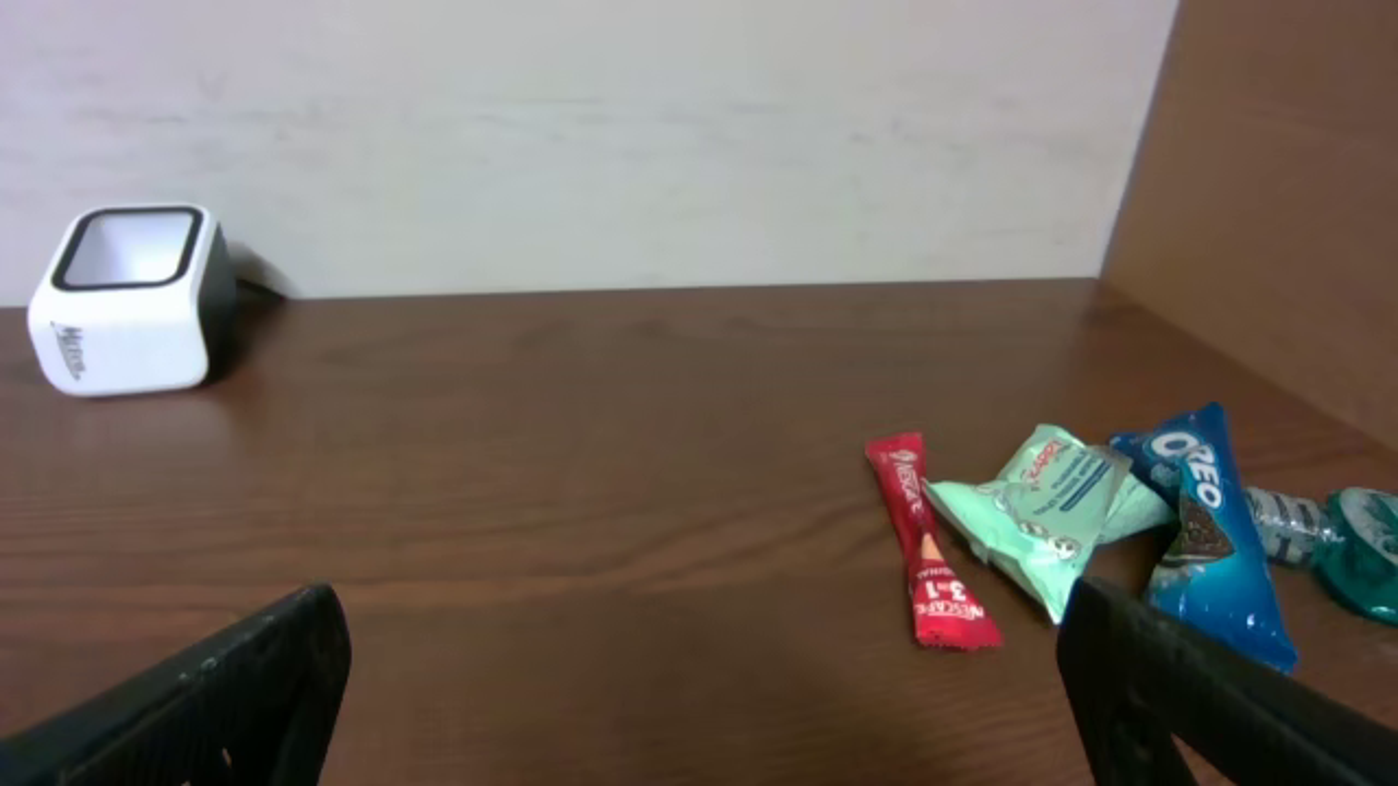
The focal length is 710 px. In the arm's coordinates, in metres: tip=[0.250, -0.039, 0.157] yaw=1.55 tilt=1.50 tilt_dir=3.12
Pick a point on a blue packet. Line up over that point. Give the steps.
Blue packet: pixel (1211, 581)
Going straight down, the gripper lands: below the picture
Error right in the picture ≈ 0.226 m
Error up in the picture ≈ 0.162 m
Picture right, in the arm's axes = (cos(yaw), sin(yaw)) = (cos(1.55), sin(1.55)) = (0.021, 1.000)
Picture up, in the arm's axes = (-sin(yaw), cos(yaw)) = (-1.000, 0.021)
Move = error right × picture right + error up × picture up = 0.226 × (0.021, 1.000) + 0.162 × (-1.000, 0.021) = (-0.157, 0.229) m
Target = tip + move = (0.250, -0.039) + (-0.157, 0.229) = (0.093, 0.190) m
Length of the move = √((-0.157)² + 0.229²) = 0.278 m
Lined up before moving (within 0.02 m)? 0.278 ≥ 0.02, so no
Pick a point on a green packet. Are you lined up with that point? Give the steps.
Green packet: pixel (1064, 503)
Going straight down, the gripper lands: below the picture
Error right in the picture ≈ 0.188 m
Error up in the picture ≈ 0.220 m
Picture right, in the arm's axes = (cos(yaw), sin(yaw)) = (cos(1.55), sin(1.55)) = (0.021, 1.000)
Picture up, in the arm's axes = (-sin(yaw), cos(yaw)) = (-1.000, 0.021)
Move = error right × picture right + error up × picture up = 0.188 × (0.021, 1.000) + 0.220 × (-1.000, 0.021) = (-0.216, 0.193) m
Target = tip + move = (0.250, -0.039) + (-0.216, 0.193) = (0.034, 0.154) m
Length of the move = √((-0.216)² + 0.193²) = 0.290 m
Lined up (within 0.02 m)? 0.290 ≥ 0.02, so no
